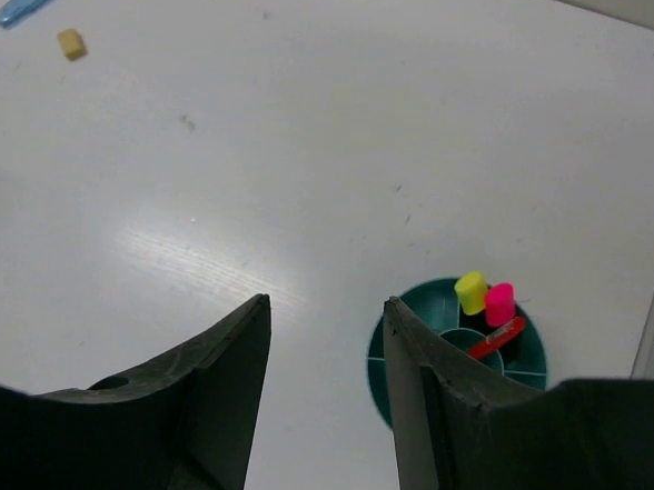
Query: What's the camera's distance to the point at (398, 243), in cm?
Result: 47.2 centimetres.
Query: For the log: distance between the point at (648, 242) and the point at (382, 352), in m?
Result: 0.323 metres.
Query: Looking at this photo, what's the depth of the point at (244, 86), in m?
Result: 0.527 metres.
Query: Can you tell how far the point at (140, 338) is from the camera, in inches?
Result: 18.6 inches.
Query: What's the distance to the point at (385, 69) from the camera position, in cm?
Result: 51.8 centimetres.
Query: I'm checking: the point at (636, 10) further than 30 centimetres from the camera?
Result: Yes.
